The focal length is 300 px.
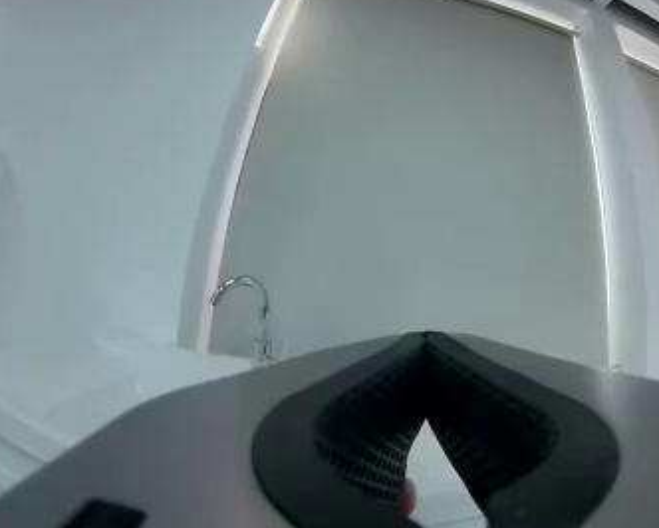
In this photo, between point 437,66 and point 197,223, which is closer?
point 197,223

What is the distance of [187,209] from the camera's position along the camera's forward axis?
861 millimetres

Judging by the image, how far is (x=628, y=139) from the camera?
783mm

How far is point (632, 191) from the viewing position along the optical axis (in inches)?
30.78

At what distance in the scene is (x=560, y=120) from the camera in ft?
3.15

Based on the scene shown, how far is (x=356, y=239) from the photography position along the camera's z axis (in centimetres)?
99.7

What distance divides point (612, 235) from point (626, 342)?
46.2 centimetres

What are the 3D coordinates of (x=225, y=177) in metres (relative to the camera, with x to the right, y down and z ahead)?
(-0.346, -0.265, 0.967)

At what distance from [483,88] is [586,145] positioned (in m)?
0.58

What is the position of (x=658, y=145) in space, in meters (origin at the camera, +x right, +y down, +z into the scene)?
(1.747, -0.555, 0.893)

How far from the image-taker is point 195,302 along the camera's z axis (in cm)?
92.0

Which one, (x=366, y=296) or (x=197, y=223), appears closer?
(x=197, y=223)

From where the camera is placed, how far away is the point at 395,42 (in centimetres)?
103.0

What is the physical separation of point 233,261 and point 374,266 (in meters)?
0.46

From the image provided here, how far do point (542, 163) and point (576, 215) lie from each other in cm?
26.9

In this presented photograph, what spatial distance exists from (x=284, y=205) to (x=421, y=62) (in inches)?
32.13

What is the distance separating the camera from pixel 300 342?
989mm

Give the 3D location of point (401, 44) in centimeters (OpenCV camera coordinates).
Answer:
(26.1, -92.9, 102.8)

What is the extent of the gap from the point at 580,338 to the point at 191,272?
1.37 metres

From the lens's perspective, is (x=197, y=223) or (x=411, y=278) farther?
(x=411, y=278)

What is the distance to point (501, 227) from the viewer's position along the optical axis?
0.96 metres
